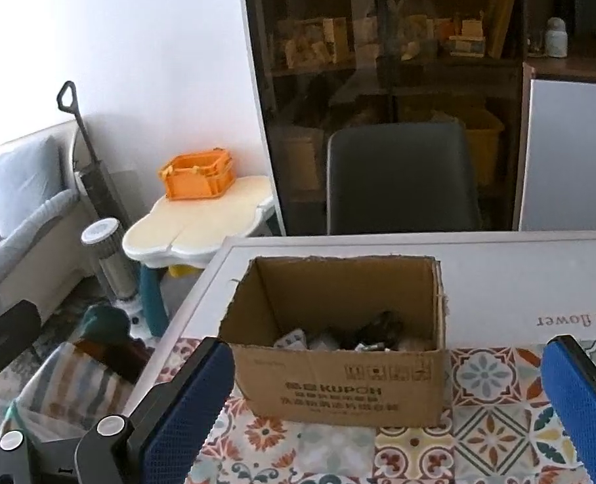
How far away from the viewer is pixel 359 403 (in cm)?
41.2

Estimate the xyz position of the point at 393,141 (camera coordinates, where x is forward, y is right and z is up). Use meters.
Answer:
(1.001, 0.241, 0.259)

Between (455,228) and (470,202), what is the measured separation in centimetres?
8.0

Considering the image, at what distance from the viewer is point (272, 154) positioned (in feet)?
4.480

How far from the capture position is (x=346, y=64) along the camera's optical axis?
119.5 centimetres

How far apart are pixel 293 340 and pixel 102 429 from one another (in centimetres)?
47.8

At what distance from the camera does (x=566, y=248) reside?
625 mm

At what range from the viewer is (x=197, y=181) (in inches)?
64.63

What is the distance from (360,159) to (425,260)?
24.25 inches

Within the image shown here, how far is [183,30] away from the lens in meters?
1.532

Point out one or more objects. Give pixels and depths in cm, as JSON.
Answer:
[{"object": "open cardboard box", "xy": [349, 388], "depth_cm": 39.6}, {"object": "white table", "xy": [513, 277], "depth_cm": 60.4}]

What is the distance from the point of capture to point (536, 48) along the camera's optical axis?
1.056 metres

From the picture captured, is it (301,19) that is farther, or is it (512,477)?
(301,19)

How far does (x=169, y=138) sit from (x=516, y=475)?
1.866 metres

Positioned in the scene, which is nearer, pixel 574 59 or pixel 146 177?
pixel 574 59

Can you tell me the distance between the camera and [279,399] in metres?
0.441

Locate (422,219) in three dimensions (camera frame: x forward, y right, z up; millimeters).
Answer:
(1024, 324, 59)
